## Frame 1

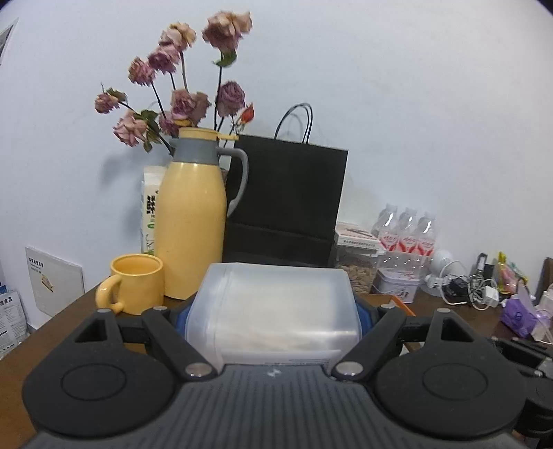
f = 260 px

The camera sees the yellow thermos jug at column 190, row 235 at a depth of 16.9 in.
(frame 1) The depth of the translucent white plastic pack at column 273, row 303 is 4.4 in.
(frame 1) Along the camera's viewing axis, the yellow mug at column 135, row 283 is 14.1 in out.
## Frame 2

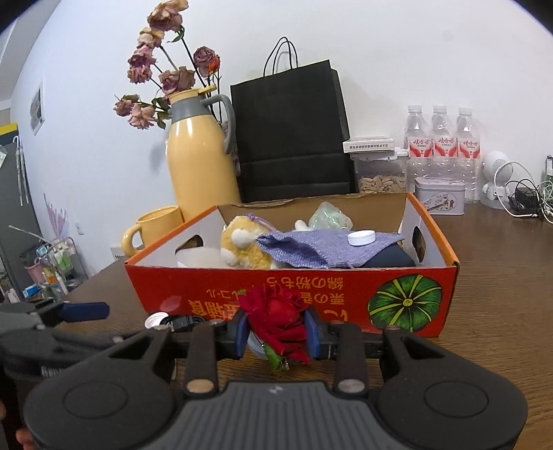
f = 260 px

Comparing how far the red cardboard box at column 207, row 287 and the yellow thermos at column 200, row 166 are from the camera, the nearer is the red cardboard box.
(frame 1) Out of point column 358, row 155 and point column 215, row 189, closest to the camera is point column 215, row 189.
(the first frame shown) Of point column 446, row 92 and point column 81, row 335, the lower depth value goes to point column 81, row 335.
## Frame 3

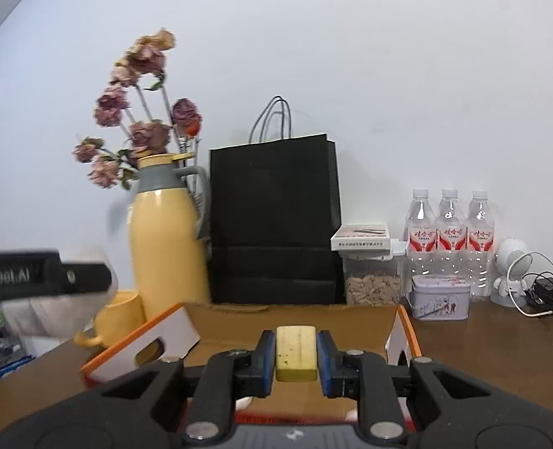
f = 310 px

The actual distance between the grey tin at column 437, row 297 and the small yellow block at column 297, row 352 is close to 17.8 in.
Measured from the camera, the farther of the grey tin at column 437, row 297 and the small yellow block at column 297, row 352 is the grey tin.
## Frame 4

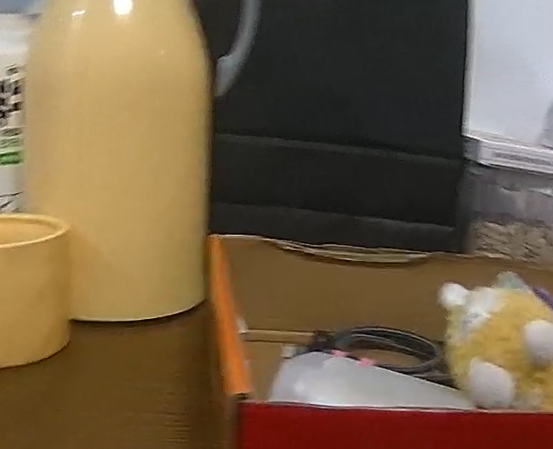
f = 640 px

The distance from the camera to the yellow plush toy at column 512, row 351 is 10.0 in.
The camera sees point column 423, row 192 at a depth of 22.5 in.
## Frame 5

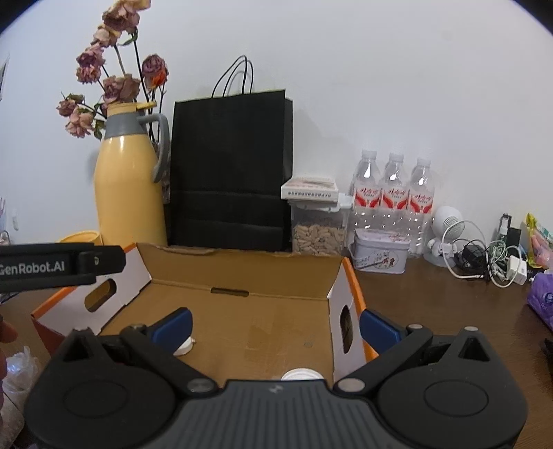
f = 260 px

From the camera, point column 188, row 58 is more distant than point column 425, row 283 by 3.2 in.
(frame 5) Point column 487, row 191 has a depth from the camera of 18.5 in.
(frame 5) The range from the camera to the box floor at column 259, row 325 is 12.3 in.
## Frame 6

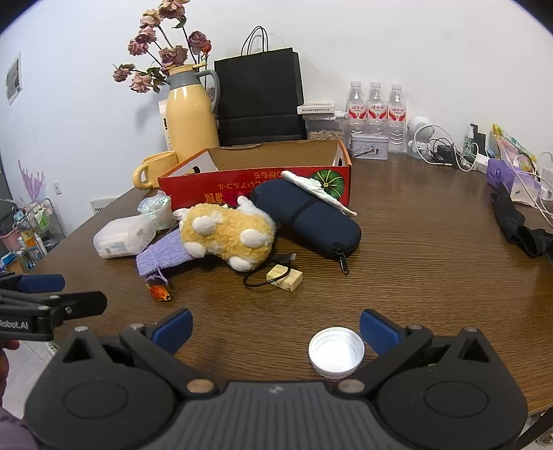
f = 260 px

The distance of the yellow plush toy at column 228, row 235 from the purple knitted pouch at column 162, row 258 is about 3.6 in.
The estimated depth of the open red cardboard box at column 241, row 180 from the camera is 15.3 in.
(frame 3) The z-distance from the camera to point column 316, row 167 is 21.3 in.
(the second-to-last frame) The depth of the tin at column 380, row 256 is 17.7 in.
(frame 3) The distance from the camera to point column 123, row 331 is 18.0 in.
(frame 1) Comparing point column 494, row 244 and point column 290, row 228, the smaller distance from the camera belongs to point column 290, row 228.
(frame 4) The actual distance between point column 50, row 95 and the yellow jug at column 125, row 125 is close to 2.2 in.
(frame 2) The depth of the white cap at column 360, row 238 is 10.0 in.
